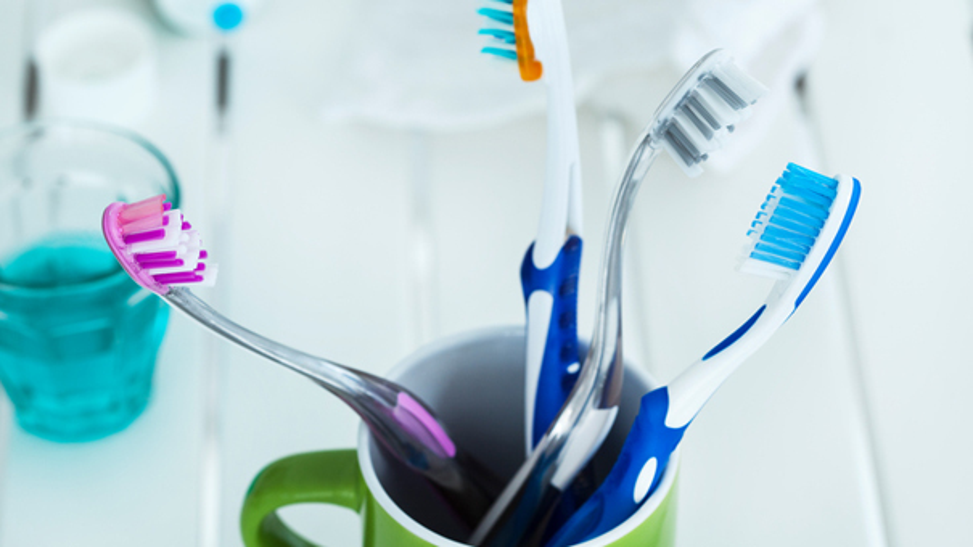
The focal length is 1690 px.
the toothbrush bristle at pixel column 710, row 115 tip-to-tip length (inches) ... 1
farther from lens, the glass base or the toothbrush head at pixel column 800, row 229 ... glass base
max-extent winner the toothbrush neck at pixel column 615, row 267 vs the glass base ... toothbrush neck
